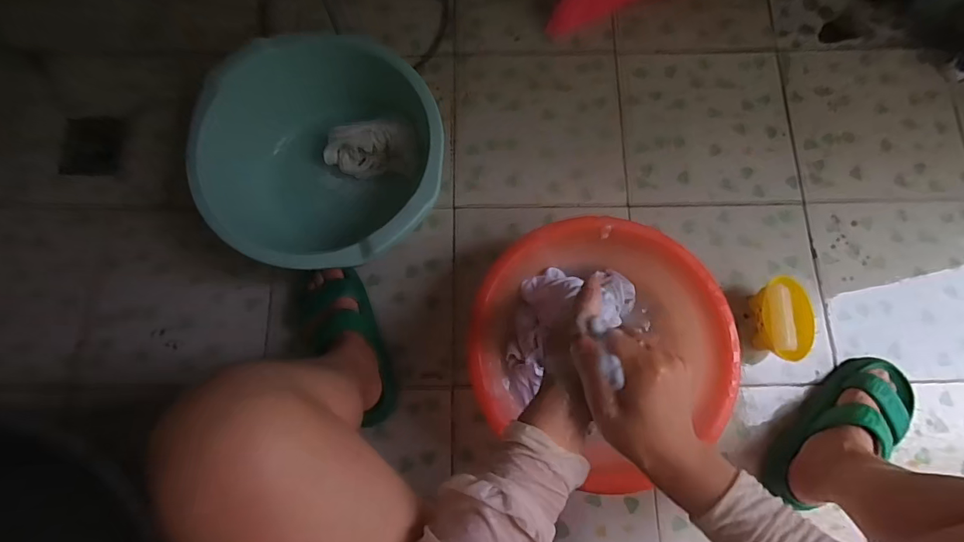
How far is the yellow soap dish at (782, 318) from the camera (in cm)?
69.7
